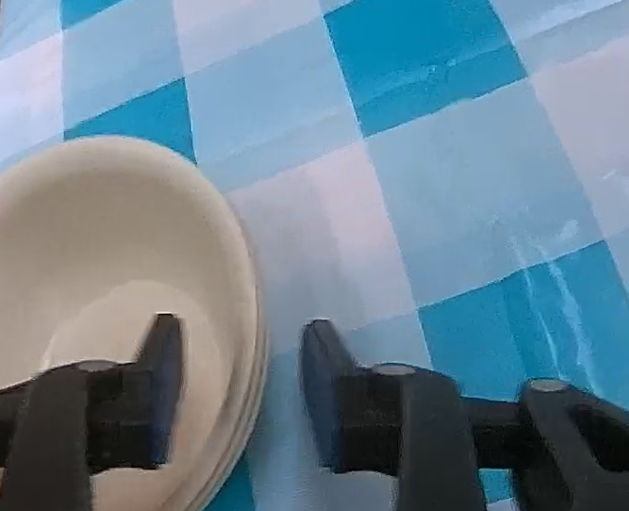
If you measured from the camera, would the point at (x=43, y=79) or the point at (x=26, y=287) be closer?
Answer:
point at (x=26, y=287)
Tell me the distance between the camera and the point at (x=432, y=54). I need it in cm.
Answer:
21.6
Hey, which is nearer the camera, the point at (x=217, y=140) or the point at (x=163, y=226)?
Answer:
point at (x=163, y=226)
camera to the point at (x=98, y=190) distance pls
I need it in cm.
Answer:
17.5
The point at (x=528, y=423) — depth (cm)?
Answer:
8.9
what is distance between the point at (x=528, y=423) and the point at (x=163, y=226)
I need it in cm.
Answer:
11.4
